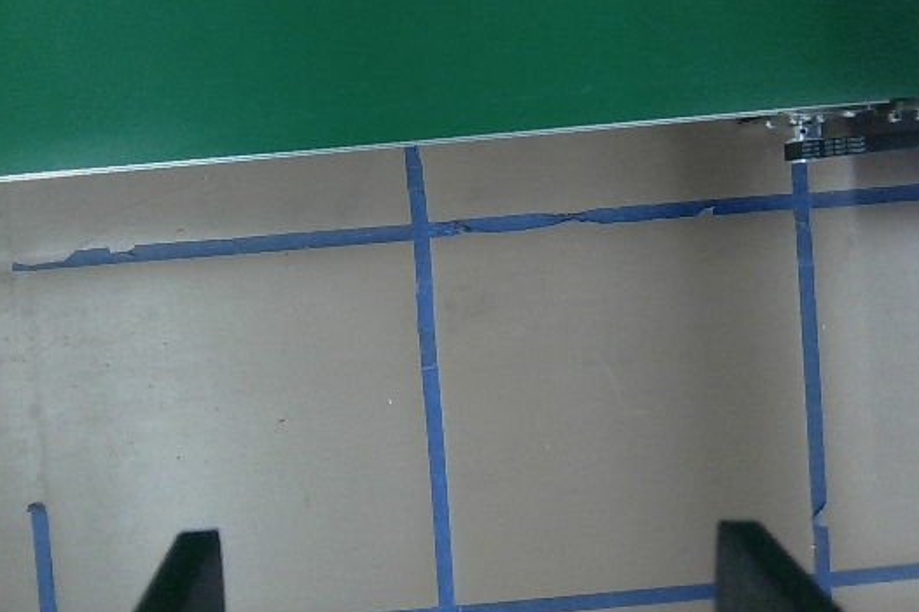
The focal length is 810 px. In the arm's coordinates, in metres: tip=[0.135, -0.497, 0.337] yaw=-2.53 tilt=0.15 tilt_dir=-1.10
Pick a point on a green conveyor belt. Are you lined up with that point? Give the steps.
Green conveyor belt: pixel (364, 6)
Going straight down, the gripper lands at: (414, 365)
Gap right in the image ≈ -0.024 m
Gap up in the image ≈ 0.198 m
Image right, in the arm's axes = (cos(yaw), sin(yaw)) = (cos(-2.53), sin(-2.53)) = (-0.819, -0.574)
Image up, in the arm's axes = (-sin(yaw), cos(yaw)) = (0.574, -0.819)
Move = gap right · image right + gap up · image up = -0.024 · (-0.819, -0.574) + 0.198 · (0.574, -0.819) = (0.133, -0.148) m
Target = tip + move = (0.135, -0.497) + (0.133, -0.148) = (0.268, -0.645) m
Length of the move = √(0.133² + (-0.148)²) = 0.199 m
Lined up (within 0.02 m)? 0.199 ≥ 0.02, so no
